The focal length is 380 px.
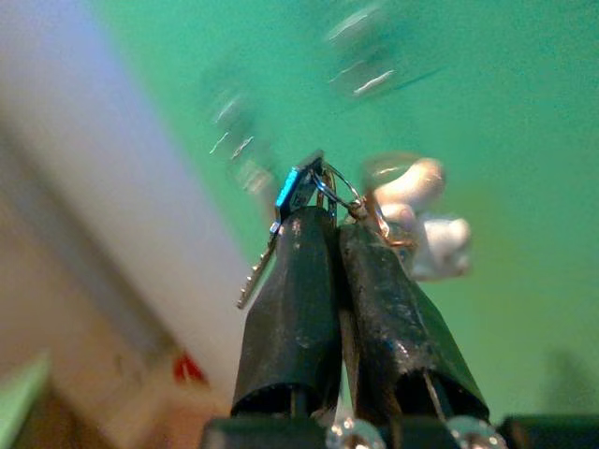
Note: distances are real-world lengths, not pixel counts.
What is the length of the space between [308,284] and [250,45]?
0.140 meters

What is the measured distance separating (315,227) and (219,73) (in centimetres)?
14.2

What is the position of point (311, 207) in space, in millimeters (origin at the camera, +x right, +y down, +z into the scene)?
(3, -3, 94)

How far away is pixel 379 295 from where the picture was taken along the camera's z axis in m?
0.064

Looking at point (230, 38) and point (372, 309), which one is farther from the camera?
point (230, 38)

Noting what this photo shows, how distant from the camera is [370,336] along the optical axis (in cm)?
6.0

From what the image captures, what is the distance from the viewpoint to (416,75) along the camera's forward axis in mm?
125

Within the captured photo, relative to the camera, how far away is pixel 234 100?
197 millimetres

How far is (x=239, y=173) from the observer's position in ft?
0.755

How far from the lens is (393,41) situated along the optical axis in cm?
12.5

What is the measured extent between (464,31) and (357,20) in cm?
3.6

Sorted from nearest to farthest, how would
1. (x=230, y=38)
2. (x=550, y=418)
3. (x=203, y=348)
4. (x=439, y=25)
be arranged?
(x=550, y=418), (x=439, y=25), (x=230, y=38), (x=203, y=348)

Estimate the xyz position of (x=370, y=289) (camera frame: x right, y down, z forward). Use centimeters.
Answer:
(1.2, 1.2, 6.6)

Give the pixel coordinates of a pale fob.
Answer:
(393,193)

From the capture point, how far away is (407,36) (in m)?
0.122

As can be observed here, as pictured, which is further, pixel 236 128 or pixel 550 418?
pixel 236 128

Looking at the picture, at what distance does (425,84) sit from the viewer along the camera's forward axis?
12.5 cm

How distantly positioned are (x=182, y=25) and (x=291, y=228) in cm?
16.2
